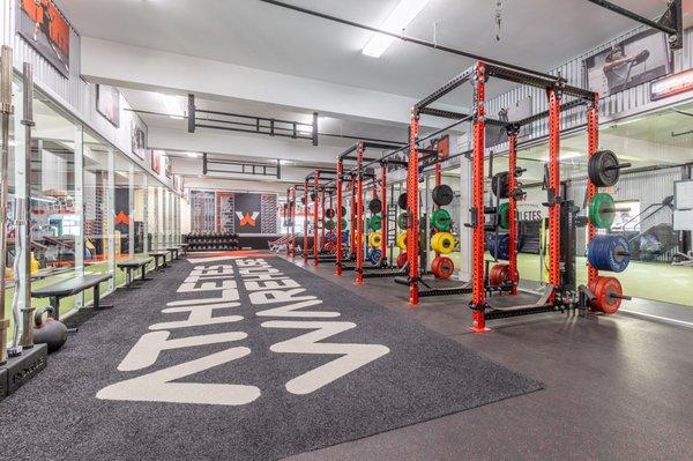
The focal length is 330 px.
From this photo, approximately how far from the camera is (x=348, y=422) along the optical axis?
5.36 ft

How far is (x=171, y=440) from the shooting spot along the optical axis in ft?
4.89

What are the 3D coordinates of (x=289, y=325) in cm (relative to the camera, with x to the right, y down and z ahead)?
(-57, 95, 331)

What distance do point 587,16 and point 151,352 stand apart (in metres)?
5.64

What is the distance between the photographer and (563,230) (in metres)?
3.98

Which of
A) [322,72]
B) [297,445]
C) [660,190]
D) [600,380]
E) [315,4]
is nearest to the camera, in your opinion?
[297,445]

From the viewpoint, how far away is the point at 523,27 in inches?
160

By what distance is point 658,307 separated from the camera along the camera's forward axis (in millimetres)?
3928

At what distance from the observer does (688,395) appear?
1.93 m

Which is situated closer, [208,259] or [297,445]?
[297,445]

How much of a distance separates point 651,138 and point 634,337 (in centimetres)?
661

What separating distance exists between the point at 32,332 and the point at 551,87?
17.0 feet

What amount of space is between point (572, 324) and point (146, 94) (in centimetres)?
749

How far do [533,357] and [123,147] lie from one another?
22.0 ft

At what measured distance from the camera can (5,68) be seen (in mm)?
2033

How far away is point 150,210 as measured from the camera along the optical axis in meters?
9.05

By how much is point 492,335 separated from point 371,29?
323cm

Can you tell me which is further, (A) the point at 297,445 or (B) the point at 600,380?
(B) the point at 600,380

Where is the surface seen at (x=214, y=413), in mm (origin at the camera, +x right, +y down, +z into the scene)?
(-685, 945, 1712)

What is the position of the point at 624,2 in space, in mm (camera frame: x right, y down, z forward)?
(3030, -2482, 3605)

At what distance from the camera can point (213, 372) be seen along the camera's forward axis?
2.21 metres

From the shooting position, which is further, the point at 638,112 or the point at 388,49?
the point at 388,49

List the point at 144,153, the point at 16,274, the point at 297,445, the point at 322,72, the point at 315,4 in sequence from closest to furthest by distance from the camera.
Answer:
the point at 297,445 < the point at 16,274 < the point at 315,4 < the point at 322,72 < the point at 144,153
